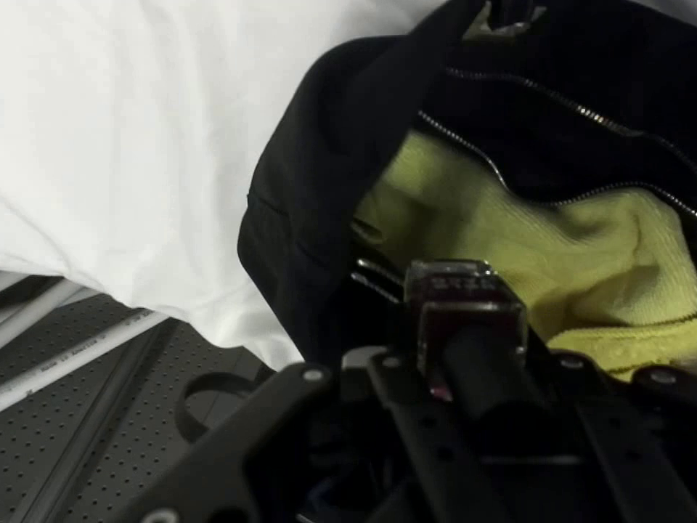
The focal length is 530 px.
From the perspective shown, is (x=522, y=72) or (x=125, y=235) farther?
(x=125, y=235)

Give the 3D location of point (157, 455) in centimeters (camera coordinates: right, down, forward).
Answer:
(-32.4, 32.8, 90.6)

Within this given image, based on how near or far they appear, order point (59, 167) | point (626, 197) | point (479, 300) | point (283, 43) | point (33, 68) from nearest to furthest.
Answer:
point (479, 300)
point (626, 197)
point (283, 43)
point (33, 68)
point (59, 167)

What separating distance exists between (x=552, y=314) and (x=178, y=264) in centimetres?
26.8

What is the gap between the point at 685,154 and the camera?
235mm

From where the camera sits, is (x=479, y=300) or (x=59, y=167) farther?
(x=59, y=167)

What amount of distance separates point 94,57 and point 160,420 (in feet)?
2.452

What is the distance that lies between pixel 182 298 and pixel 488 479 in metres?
0.373

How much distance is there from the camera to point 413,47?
18.1cm

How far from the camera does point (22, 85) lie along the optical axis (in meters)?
0.357

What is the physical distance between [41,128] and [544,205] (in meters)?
0.334

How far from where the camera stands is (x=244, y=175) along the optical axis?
351 millimetres

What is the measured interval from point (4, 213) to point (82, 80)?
0.145 metres

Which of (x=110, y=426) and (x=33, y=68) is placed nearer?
(x=33, y=68)

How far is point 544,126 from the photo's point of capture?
23.5 cm

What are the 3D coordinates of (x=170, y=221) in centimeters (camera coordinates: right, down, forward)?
(-12.8, -2.9, 38.6)

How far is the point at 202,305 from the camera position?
419 millimetres

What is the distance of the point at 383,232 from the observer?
0.980 ft

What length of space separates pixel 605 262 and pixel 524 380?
0.576ft

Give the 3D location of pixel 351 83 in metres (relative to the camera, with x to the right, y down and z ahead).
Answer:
(0.001, -0.063, 0.189)

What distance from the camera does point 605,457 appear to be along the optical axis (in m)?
0.087

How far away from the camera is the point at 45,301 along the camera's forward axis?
0.941 m

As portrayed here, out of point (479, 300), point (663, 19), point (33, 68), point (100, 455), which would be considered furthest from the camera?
point (100, 455)
